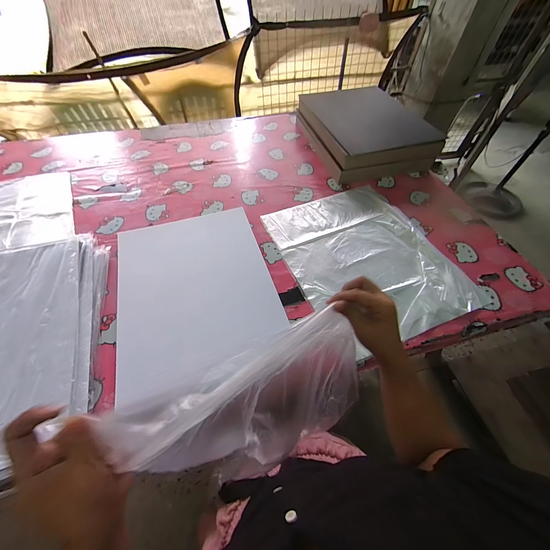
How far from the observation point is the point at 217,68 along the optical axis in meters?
1.553

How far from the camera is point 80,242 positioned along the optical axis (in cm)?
68.6

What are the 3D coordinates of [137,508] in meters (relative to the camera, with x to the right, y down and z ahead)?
(-0.565, 0.957, 1.025)

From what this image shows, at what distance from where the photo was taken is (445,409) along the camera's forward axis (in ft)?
4.038

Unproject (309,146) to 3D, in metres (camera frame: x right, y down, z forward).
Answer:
(0.150, -0.555, 1.076)

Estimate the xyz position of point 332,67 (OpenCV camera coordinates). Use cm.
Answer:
(39.1, -141.5, 170.2)

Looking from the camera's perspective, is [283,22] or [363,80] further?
[363,80]

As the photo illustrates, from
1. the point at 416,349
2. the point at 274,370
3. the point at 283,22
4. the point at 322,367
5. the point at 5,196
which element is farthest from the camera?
the point at 283,22

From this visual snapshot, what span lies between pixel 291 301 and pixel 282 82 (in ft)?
5.701

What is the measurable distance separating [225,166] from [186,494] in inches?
54.54

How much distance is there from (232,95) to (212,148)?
891 millimetres

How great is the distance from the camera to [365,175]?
0.936 m

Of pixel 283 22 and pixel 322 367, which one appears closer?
pixel 322 367

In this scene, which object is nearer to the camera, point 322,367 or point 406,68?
point 322,367

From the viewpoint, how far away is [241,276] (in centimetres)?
68.1

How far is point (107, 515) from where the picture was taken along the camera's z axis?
220mm

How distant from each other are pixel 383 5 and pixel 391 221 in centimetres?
174.4

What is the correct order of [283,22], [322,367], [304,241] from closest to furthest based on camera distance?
[322,367] → [304,241] → [283,22]

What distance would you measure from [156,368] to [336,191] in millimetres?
777

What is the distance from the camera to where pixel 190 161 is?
3.278 feet

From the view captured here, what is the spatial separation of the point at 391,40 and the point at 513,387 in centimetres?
220.6

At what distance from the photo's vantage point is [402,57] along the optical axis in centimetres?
199.7

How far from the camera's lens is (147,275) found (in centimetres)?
66.7
